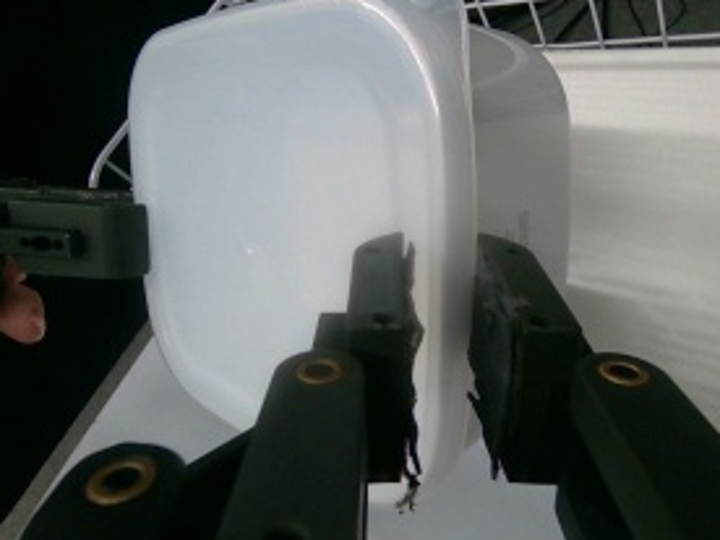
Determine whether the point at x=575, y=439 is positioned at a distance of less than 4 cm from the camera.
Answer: No
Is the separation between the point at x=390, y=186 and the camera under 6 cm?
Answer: No
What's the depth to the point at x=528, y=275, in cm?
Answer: 8.9 cm
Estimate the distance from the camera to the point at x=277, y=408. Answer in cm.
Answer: 6.4 cm
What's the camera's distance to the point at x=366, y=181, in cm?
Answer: 12.3 cm
